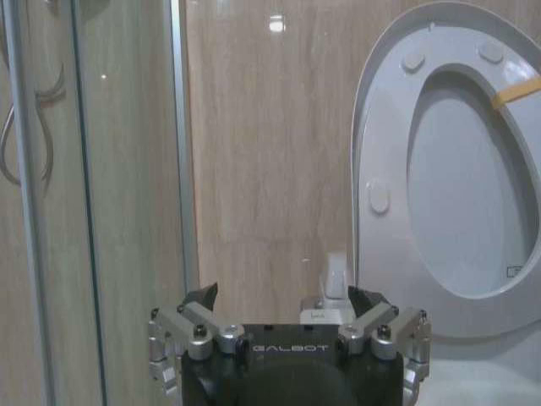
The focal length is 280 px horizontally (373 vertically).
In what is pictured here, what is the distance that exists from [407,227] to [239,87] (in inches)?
20.88

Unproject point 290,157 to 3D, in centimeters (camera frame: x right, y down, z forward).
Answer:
(4.8, -9.9, 76.4)

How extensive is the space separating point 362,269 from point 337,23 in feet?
1.76

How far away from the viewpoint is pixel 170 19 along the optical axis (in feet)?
2.42

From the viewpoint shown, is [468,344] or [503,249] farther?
[503,249]

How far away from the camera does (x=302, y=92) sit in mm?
754

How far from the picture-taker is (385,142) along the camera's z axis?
48.5 centimetres

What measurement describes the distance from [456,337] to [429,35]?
1.339 ft

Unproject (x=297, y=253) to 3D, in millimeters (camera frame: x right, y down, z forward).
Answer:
(70, 102, 774)

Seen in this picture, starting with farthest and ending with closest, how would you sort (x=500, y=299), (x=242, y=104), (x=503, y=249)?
(x=242, y=104), (x=503, y=249), (x=500, y=299)

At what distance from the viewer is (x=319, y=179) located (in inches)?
29.88

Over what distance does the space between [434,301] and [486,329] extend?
7.2 centimetres

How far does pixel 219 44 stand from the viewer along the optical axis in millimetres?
773

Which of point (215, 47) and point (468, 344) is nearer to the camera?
point (468, 344)

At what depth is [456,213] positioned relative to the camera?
51.0 cm

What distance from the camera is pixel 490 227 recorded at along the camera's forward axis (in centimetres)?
49.8

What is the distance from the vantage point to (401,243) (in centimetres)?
44.8

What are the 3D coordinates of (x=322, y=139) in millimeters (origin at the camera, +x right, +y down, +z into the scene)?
(136, -136, 755)

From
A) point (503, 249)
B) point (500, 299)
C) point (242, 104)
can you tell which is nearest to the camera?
point (500, 299)

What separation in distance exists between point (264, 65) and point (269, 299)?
19.55 inches

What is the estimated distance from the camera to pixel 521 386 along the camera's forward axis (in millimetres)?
394

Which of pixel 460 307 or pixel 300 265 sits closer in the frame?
pixel 460 307

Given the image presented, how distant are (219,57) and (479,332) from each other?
74.6cm
